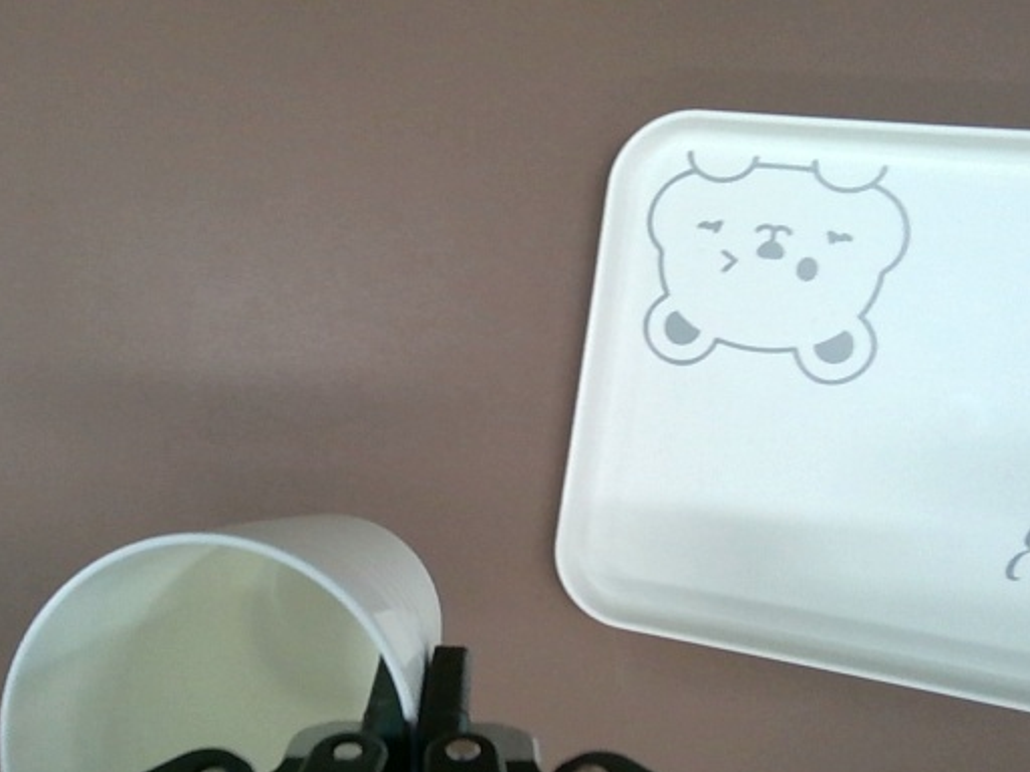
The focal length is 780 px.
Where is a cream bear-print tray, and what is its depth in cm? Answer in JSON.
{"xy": [839, 467], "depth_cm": 32.2}
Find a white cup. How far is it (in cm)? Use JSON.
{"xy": [246, 636], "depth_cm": 21.0}
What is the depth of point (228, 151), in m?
0.386
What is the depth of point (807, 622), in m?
0.328
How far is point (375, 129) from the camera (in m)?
0.367
